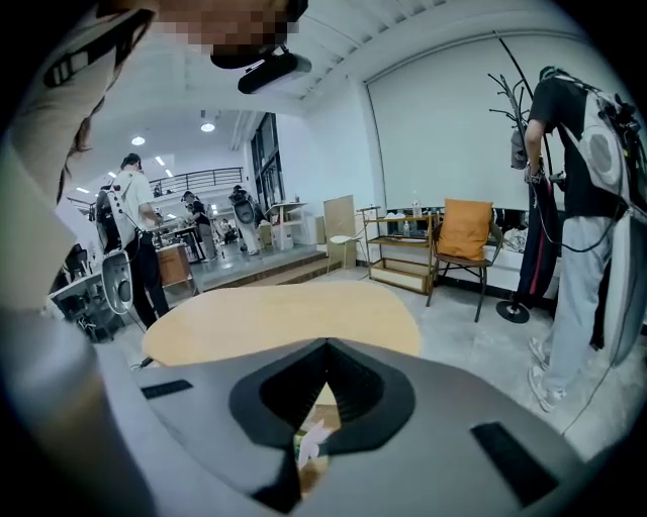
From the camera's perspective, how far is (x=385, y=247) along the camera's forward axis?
1789mm

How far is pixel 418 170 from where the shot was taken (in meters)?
1.35

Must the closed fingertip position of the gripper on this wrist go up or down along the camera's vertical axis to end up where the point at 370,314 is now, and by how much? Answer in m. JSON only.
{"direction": "down", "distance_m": 0.101}

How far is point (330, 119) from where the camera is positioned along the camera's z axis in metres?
1.75

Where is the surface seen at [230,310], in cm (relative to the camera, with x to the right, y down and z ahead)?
(-36.5, 18.5, 50.7)

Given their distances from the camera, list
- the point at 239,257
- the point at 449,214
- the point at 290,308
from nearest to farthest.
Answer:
the point at 290,308 < the point at 449,214 < the point at 239,257

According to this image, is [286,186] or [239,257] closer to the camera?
[239,257]

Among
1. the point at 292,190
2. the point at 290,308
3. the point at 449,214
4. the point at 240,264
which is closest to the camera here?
the point at 290,308

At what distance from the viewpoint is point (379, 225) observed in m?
1.80

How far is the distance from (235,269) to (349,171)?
6.663ft

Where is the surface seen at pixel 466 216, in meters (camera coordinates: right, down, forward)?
(1.082, -0.351, 0.931)

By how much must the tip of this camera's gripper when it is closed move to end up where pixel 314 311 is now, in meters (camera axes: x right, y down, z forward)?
(-0.034, 0.105, 0.361)

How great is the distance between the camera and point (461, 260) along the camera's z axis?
891 mm

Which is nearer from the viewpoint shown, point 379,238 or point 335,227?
point 379,238

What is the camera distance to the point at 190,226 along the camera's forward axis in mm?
2308

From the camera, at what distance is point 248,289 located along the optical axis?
68.4 cm

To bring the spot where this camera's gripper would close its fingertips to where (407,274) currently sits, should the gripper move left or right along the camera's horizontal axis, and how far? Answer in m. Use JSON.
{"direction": "right", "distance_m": 0.764}

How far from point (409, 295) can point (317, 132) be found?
262.5cm

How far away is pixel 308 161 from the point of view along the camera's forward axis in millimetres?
2381

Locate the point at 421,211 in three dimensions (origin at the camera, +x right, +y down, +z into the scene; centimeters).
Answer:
(74.8, -40.2, 109.3)

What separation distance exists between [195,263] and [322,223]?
109.49 inches

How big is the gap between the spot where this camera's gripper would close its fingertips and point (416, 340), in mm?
313

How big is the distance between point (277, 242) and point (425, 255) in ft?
8.00

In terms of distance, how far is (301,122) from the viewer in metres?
2.20

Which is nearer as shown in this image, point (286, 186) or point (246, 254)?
point (246, 254)

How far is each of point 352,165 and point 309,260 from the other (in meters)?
1.45

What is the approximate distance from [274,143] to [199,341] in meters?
4.96
